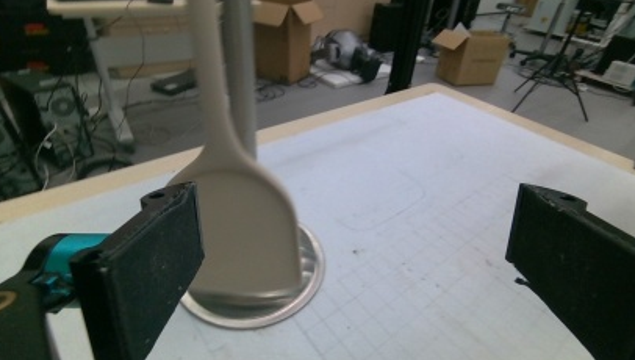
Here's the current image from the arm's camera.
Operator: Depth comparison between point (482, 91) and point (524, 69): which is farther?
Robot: Point (524, 69)
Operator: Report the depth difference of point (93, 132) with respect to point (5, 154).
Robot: 0.49 metres
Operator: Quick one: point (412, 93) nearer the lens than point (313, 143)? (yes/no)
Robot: No
